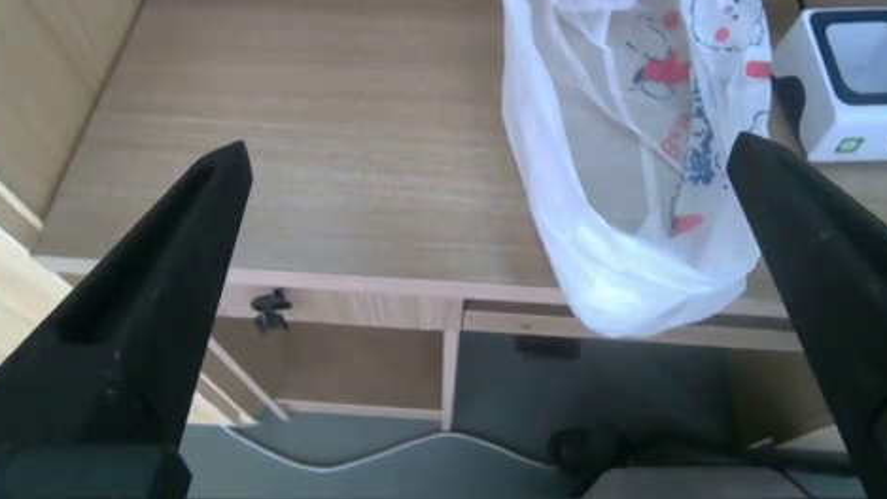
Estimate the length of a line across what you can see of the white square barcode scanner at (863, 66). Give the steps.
Physical span: about 11.9 cm
Opposite edges: (862, 10), (866, 159)
Span in pixels = sqrt((866 - 862)^2 + (159 - 10)^2) = 149 px
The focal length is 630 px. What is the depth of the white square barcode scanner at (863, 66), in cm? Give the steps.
Depth = focal length * physical span / span in pixels = 630 * 11.9 / 149 = 50.3 cm
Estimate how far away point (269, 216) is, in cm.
47.2
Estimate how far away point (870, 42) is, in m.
0.488
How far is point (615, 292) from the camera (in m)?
0.382
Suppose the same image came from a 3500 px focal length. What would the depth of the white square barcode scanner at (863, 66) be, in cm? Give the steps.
Depth = focal length * physical span / span in pixels = 3500 * 11.9 / 149 = 279.5 cm
